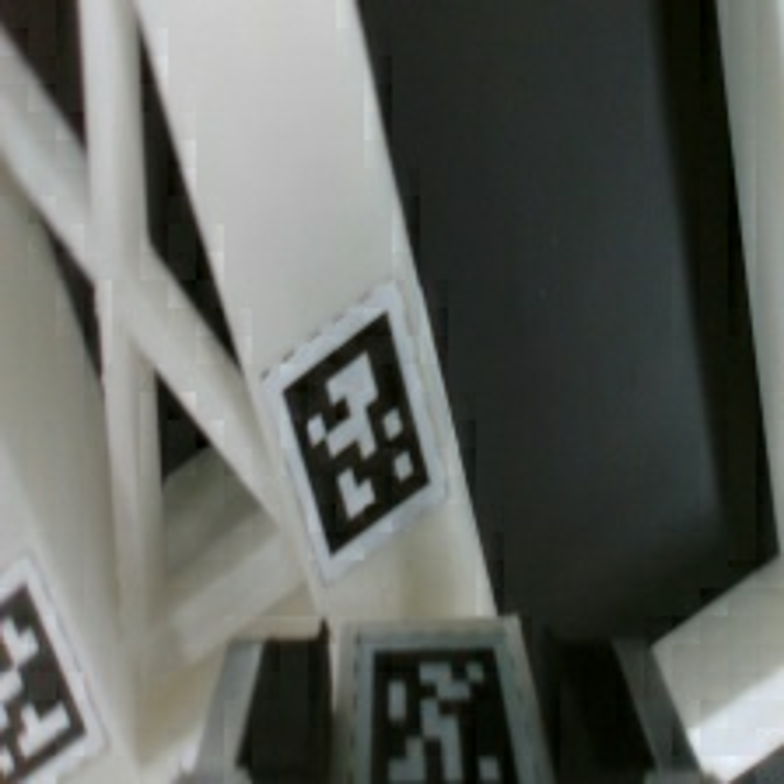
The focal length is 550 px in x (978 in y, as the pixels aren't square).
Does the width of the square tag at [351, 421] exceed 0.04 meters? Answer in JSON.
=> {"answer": false}
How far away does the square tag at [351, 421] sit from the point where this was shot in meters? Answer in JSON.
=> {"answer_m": 0.099}
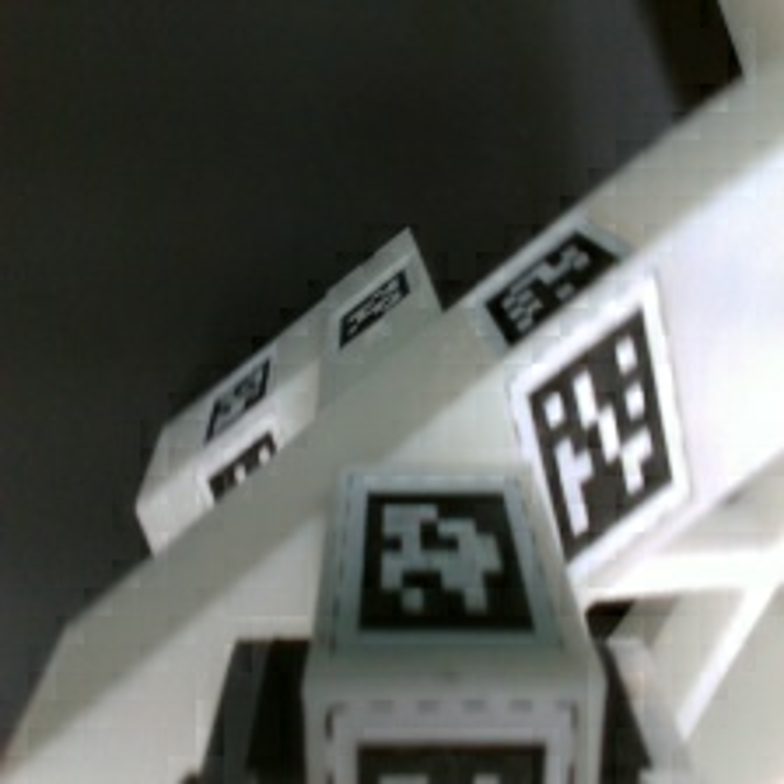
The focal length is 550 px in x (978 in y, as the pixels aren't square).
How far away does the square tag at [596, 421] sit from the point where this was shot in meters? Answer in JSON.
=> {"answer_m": 0.101}
